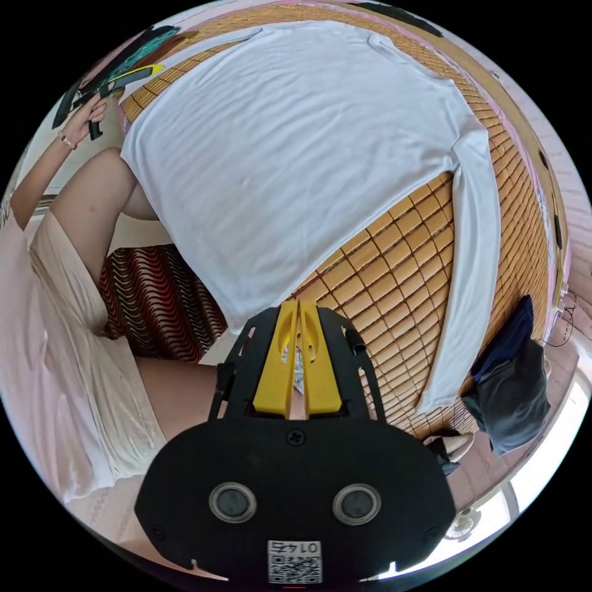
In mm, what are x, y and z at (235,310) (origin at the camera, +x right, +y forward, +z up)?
(-86, 233, -10)

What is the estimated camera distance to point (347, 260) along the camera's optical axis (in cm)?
20.8

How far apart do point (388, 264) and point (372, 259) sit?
0.02 meters

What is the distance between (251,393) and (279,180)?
21.9cm

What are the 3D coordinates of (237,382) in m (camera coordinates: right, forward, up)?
(-0.025, 0.065, -0.033)

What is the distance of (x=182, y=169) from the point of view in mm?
178

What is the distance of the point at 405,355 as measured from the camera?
0.791 feet

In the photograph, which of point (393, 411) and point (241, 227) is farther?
point (393, 411)

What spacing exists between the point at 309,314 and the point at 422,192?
238 mm

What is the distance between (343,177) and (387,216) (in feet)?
0.24

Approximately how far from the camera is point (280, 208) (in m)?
0.19

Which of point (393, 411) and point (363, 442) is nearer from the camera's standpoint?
point (363, 442)

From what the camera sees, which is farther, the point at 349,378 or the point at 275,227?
the point at 275,227

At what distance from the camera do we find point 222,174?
180 millimetres

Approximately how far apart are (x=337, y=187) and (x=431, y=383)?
14.39 inches

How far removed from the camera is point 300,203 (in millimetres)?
186

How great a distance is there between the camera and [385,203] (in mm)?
177

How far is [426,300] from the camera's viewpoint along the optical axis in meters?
0.21

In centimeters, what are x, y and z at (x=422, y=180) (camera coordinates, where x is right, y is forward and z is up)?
(16.8, 16.2, 16.5)

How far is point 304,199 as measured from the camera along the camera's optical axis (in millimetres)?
184

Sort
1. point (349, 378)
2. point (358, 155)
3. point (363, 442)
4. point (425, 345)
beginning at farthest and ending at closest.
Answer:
point (425, 345) > point (358, 155) > point (349, 378) > point (363, 442)

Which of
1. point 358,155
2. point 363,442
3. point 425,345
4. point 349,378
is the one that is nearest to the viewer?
point 363,442

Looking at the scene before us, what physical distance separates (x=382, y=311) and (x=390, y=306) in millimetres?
13
